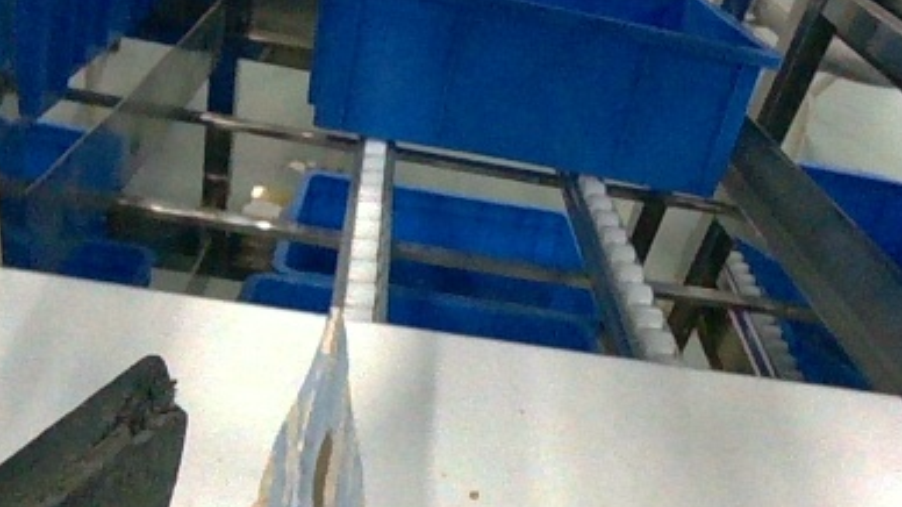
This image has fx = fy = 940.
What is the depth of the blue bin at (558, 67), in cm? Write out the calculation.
True size ≈ 43.9 cm
Edge pixels: (320, 19), (746, 106)
Size in the image = sqrt((746 - 320)^2 + (106 - 19)^2) = 435 px
Distance = focal length * true size / size in the image = 940 * 43.9 / 435 = 94.9 cm
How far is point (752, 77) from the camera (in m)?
0.945
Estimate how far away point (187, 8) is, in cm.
117.6
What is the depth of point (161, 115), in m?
0.930
